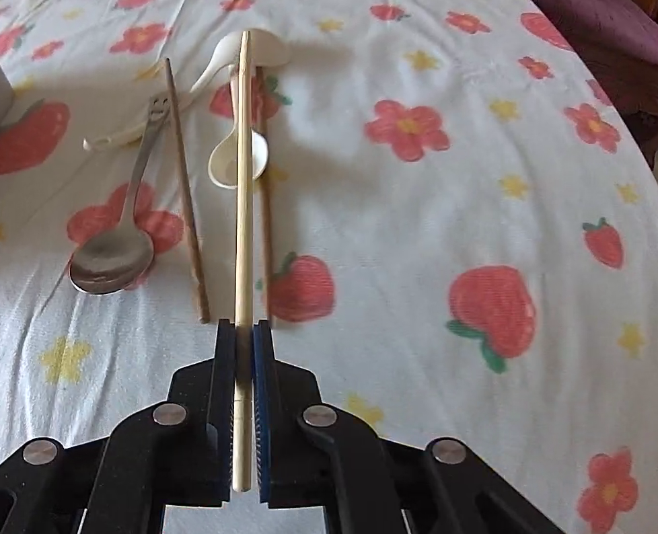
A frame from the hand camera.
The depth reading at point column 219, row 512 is 0.14 meters.
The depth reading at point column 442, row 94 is 0.27 meters.
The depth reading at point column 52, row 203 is 0.20 meters.
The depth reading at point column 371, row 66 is 0.28 meters.
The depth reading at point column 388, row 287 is 0.19 meters.
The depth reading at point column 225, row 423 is 0.08 meters.
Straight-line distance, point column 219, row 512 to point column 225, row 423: 0.09 meters.
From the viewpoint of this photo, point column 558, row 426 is 0.16 meters away.
